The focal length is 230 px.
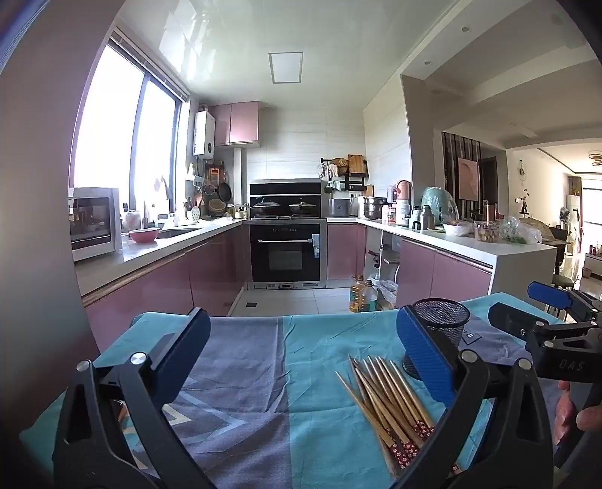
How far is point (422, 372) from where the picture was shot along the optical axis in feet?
0.252

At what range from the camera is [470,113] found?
209.0cm

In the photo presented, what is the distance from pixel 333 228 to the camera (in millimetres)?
2460

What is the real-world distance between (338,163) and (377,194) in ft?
2.144

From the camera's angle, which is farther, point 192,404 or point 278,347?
point 278,347

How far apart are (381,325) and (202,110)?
9.138 feet

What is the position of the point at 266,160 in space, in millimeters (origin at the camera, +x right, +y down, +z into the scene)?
(-471, -1072, 2814)

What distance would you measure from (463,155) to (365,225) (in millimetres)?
2578

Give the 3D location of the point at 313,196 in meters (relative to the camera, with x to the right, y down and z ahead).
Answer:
(0.126, -0.575, 2.790)

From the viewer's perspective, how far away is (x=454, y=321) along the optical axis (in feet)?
0.867

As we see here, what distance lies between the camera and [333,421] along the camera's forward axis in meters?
0.198

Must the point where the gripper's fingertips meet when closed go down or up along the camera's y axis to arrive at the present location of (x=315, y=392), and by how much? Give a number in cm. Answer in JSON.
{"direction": "down", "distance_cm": 15.1}

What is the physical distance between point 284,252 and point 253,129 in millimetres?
1514

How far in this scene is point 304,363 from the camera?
0.305m

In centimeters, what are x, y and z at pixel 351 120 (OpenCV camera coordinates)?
(66.3, -168.3, 279.3)

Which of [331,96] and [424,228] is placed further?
[331,96]

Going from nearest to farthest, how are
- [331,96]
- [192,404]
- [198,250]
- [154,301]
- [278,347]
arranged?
[192,404] → [278,347] → [154,301] → [198,250] → [331,96]

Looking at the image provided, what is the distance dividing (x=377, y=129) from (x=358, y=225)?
1.174 metres

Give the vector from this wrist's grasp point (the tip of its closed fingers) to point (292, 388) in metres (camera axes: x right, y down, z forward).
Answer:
(-0.014, 0.149, 0.123)

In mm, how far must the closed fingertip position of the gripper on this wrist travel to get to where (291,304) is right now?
2139

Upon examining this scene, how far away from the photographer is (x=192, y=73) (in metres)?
1.568

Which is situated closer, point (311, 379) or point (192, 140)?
point (311, 379)

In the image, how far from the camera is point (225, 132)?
8.071 feet

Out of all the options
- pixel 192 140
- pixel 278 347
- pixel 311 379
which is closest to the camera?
pixel 311 379

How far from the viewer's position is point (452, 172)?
9.975 ft

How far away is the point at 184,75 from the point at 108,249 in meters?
1.957

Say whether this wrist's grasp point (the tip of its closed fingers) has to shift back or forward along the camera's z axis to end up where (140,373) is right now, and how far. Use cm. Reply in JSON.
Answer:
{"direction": "back", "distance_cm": 7.8}
